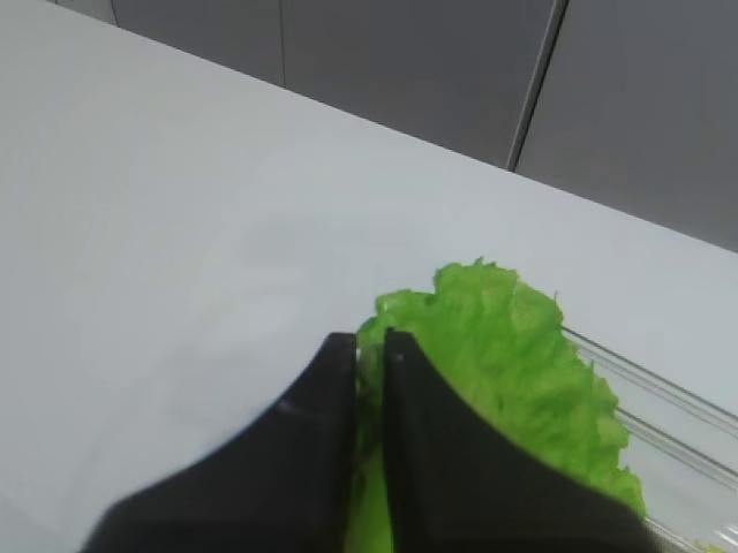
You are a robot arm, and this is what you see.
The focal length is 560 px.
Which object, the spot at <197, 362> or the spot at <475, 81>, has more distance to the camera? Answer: the spot at <475, 81>
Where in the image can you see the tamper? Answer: not in view
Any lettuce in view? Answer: yep
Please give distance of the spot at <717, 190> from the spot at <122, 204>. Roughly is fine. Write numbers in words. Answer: fifty-seven centimetres
